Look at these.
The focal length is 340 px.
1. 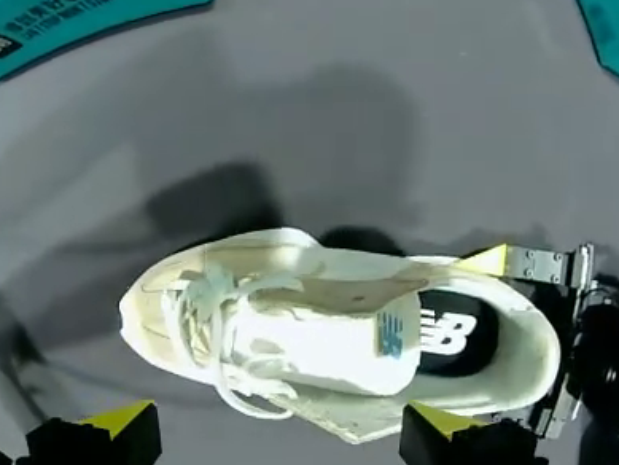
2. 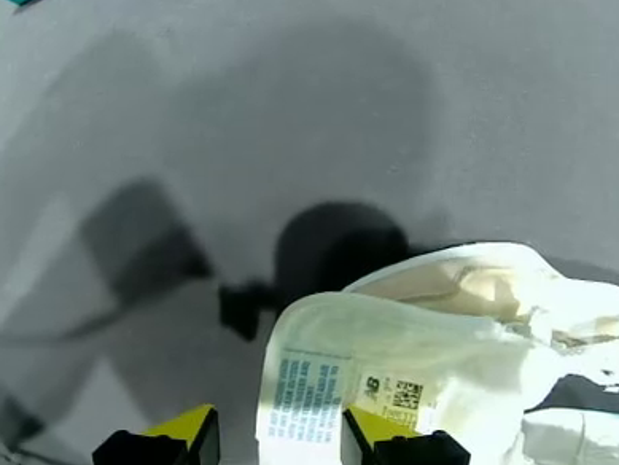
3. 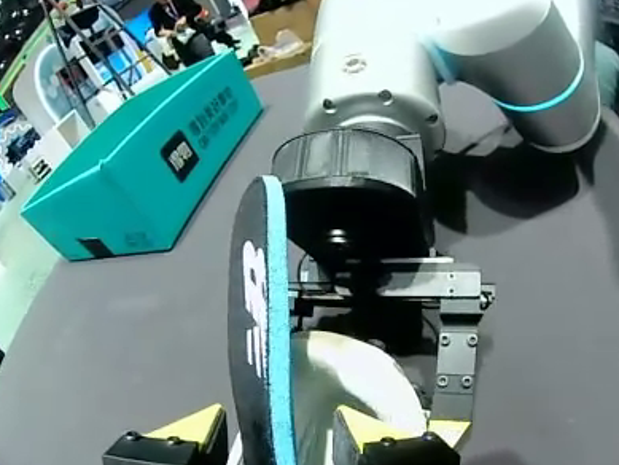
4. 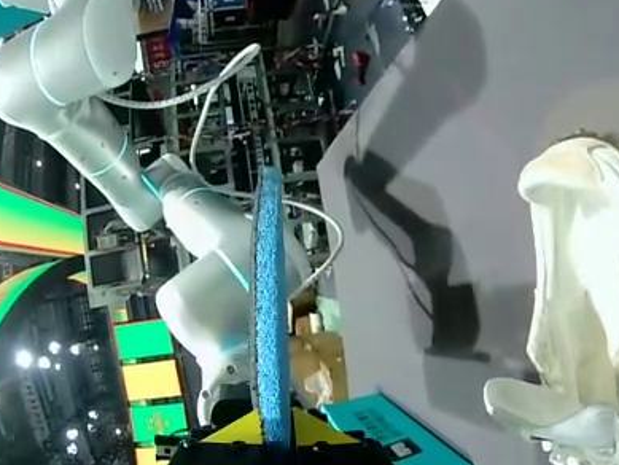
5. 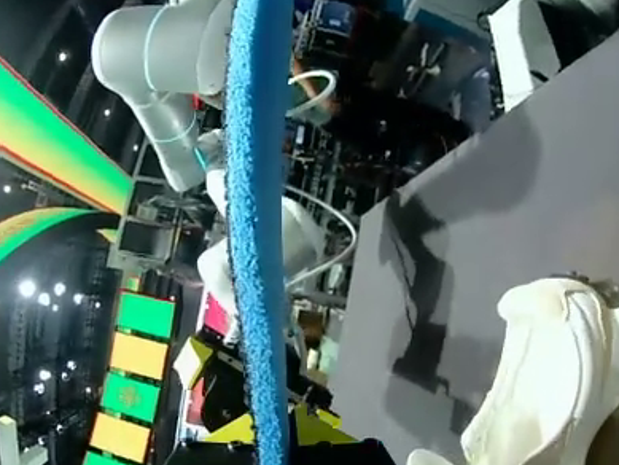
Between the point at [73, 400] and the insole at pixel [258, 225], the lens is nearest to the insole at pixel [258, 225].
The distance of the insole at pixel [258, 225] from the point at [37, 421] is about 7.673 m.
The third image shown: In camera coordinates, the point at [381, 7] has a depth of 0.209 m.
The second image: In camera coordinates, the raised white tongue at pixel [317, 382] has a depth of 0.123 m.
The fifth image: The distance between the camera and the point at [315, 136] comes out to 2.757 m.
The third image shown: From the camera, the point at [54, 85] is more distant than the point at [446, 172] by 3.993 m.
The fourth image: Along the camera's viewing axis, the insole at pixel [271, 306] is 0.091 m out.
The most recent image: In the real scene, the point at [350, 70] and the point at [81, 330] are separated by 7.231 m, point to point.
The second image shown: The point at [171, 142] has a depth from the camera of 0.184 m.
